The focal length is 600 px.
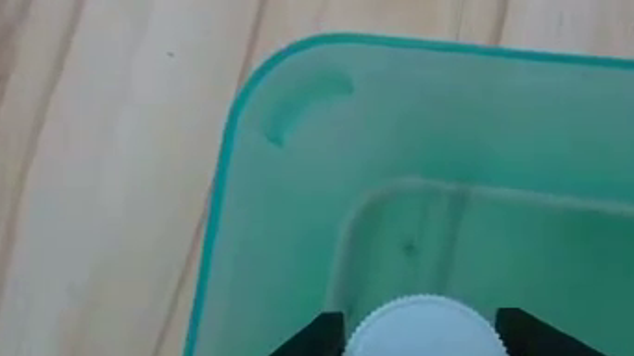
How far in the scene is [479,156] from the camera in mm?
151

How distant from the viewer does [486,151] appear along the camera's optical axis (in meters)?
0.146

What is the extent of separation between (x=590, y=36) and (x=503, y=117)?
0.196ft

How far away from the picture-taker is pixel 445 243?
0.515ft

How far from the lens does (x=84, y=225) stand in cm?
18.5

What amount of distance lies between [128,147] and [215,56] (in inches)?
1.51

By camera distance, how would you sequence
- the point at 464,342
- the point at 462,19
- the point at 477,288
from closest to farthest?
the point at 464,342, the point at 477,288, the point at 462,19

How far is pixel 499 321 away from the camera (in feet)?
0.325

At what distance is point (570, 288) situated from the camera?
146mm

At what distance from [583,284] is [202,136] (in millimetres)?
115

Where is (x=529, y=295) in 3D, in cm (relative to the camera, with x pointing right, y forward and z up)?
(5.5, 14.8, -3.0)

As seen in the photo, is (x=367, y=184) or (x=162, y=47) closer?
(x=367, y=184)

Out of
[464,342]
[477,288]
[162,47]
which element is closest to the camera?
[464,342]

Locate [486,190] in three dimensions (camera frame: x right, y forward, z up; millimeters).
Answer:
(46, 158, -3)

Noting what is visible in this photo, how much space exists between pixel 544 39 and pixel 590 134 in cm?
5.2

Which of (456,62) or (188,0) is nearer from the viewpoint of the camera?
(456,62)

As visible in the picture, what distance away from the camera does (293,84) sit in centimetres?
11.1

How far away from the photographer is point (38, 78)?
20.3 cm

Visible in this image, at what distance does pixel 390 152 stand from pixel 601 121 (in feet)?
0.175

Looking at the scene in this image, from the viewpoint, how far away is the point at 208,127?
184 millimetres

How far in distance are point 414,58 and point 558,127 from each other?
0.038 m

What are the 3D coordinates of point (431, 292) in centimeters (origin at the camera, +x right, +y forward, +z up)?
(3.0, 15.5, -3.0)
